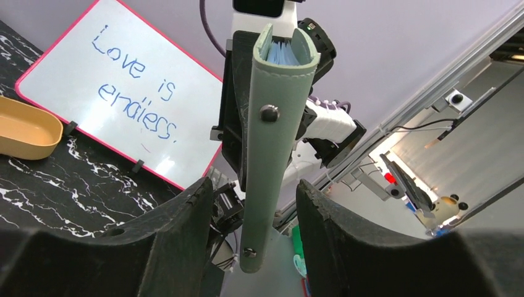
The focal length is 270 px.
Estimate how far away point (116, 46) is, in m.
0.600
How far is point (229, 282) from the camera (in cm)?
58.1
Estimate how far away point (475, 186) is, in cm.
265.2
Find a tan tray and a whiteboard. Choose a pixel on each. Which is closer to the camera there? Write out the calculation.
Tan tray: pixel (31, 128), depth ≈ 50.0 cm
Whiteboard: pixel (118, 81), depth ≈ 59.7 cm
Compare the depths: 50.0 < 59.7
Closer: tan tray
